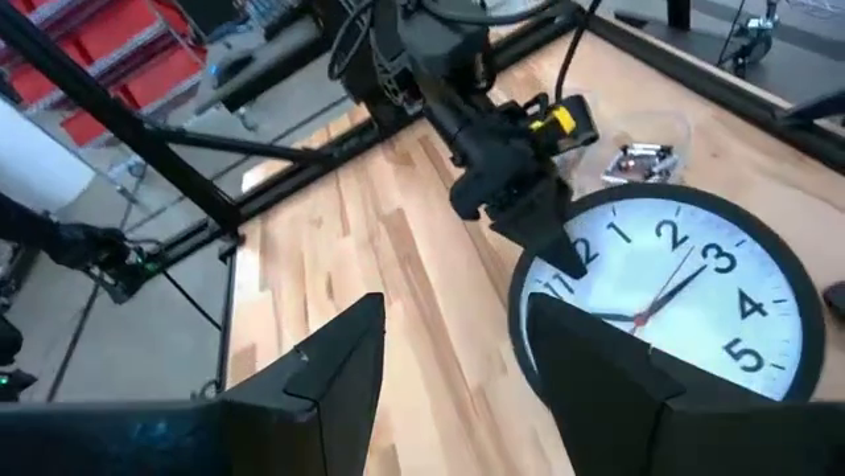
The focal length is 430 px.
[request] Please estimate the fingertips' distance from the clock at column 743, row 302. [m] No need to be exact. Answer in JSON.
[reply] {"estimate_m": 0.25}
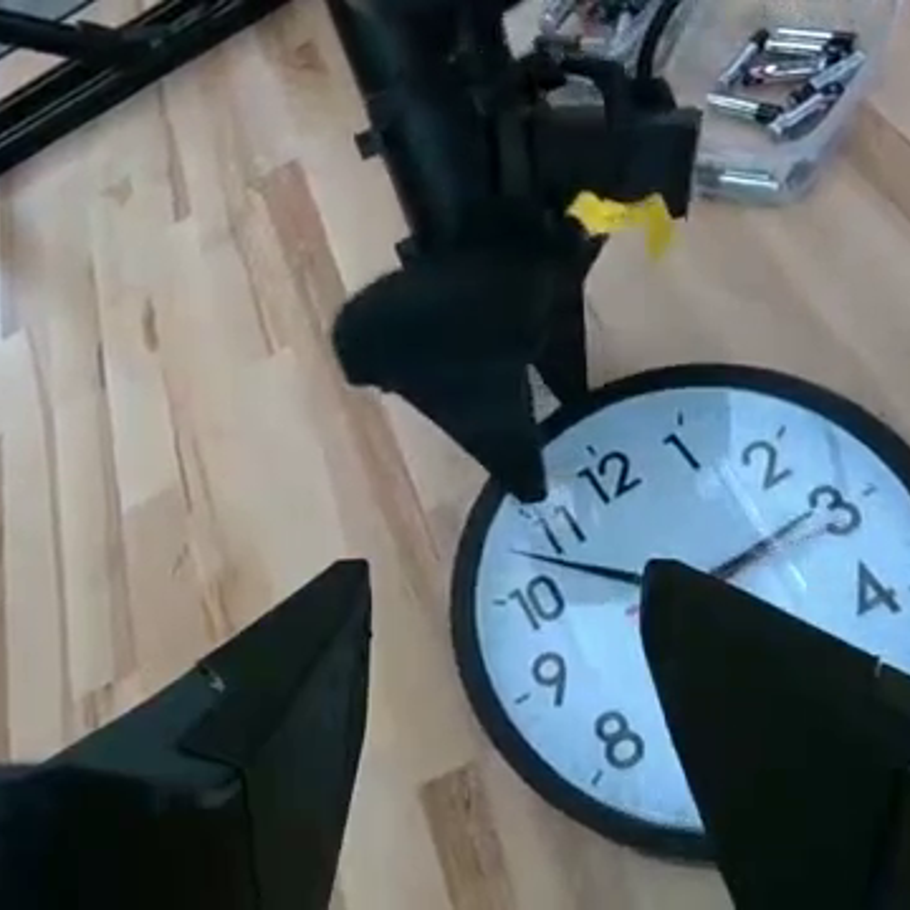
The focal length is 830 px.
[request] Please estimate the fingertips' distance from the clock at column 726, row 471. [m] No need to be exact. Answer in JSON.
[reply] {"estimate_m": 0.24}
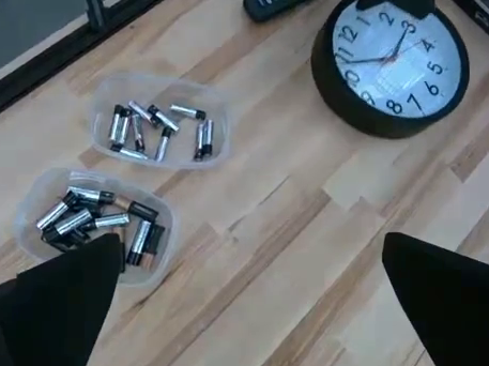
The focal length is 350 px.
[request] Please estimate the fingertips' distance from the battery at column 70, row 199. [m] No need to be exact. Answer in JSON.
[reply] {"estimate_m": 0.33}
